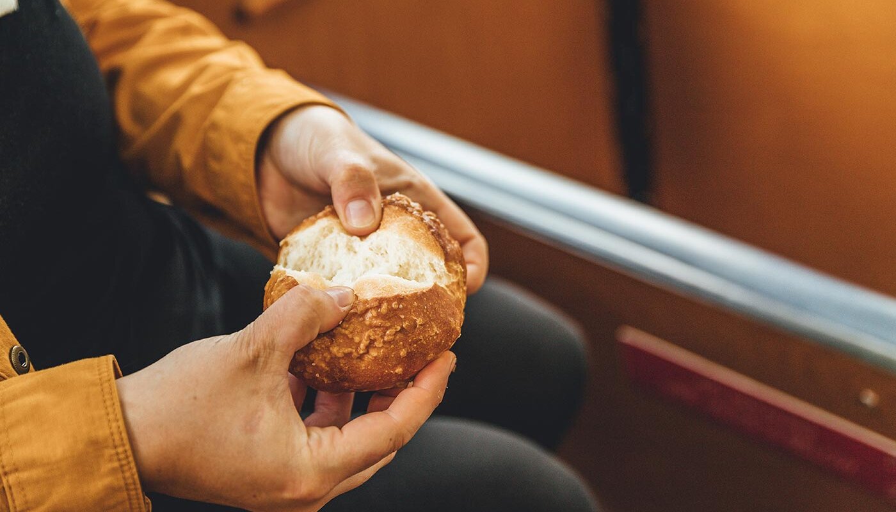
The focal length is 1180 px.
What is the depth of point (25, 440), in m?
0.46
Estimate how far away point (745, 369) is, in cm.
76.0
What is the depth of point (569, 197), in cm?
74.9
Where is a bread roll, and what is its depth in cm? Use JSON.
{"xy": [384, 292], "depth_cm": 52.3}
